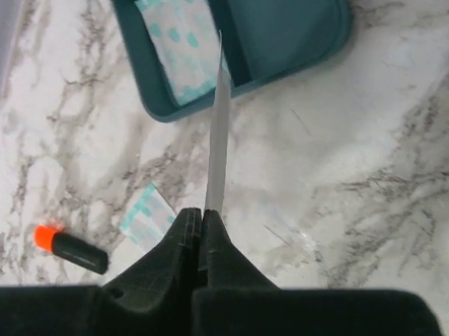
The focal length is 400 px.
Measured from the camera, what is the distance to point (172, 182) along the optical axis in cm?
33.1

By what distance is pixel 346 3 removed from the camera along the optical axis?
8.08 inches

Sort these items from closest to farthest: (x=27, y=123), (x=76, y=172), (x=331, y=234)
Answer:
1. (x=331, y=234)
2. (x=76, y=172)
3. (x=27, y=123)

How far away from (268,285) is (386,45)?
187 mm

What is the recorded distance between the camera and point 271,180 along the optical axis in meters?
0.279

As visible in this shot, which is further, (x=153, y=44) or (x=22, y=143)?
(x=22, y=143)

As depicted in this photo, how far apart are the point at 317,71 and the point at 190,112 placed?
0.087 meters

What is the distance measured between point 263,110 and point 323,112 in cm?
4.2

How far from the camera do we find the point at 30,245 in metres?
0.483

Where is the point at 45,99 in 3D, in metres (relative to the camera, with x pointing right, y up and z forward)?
(-0.186, 0.071, 0.407)

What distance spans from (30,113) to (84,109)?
3.69 inches

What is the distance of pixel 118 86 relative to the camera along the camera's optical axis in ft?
1.126

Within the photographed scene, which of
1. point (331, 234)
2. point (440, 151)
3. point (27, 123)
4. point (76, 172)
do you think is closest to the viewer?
point (440, 151)

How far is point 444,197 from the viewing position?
8.66 inches

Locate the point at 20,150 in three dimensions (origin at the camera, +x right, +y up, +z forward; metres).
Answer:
(-0.236, 0.021, 0.453)

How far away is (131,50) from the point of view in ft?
0.957

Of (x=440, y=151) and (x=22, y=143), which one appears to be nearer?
(x=440, y=151)

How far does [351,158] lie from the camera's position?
9.63 inches

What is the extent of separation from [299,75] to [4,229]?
449 millimetres

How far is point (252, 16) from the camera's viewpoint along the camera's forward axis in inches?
10.22

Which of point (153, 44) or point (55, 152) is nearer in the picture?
point (153, 44)

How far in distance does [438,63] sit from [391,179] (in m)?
0.068

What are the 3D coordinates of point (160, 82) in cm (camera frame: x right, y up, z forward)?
(-4.9, 6.6, 30.6)
